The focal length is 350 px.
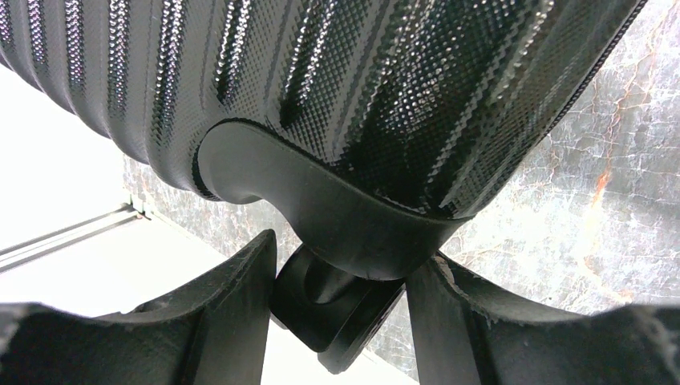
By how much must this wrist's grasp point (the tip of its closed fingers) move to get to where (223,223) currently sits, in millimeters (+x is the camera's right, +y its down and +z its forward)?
(-158, 20, 304)

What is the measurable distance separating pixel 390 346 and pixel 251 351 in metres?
0.33

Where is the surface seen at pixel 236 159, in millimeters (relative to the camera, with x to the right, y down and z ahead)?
(-28, -9, 89)

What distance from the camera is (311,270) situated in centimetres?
11.5

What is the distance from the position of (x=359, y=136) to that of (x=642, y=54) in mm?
248

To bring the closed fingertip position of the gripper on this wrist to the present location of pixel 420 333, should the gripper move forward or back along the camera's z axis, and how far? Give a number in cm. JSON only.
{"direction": "back", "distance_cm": 3.6}

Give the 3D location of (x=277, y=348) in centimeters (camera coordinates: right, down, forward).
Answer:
(-8.8, 20.2, 45.1)

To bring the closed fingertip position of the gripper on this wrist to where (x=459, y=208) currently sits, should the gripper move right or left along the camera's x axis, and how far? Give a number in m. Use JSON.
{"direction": "right", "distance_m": 0.027}

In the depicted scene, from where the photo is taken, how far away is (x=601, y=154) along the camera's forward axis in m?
0.24

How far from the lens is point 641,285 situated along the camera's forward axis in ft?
0.85

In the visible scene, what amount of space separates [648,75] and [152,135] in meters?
0.28

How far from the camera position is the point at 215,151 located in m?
0.09

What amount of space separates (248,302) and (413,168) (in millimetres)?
60

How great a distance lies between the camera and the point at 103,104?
0.10 metres

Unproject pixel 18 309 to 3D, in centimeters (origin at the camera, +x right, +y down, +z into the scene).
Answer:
(-3.2, 1.1, 3.4)

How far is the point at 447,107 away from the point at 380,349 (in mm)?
388

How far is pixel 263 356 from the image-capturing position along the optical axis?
0.11 metres

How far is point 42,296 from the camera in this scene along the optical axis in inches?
16.89

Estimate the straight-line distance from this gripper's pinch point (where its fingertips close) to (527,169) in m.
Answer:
0.19

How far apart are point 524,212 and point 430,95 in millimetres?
255

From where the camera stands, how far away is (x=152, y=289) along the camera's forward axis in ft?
1.59

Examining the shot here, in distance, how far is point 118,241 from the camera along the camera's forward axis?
0.54 metres

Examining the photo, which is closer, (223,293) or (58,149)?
(223,293)

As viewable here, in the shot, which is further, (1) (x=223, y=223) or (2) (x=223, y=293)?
(1) (x=223, y=223)

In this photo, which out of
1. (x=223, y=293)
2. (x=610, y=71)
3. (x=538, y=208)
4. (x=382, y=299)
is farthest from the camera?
(x=538, y=208)

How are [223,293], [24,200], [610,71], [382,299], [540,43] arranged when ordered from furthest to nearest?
[24,200] → [610,71] → [382,299] → [223,293] → [540,43]

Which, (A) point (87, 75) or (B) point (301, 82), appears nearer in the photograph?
(B) point (301, 82)
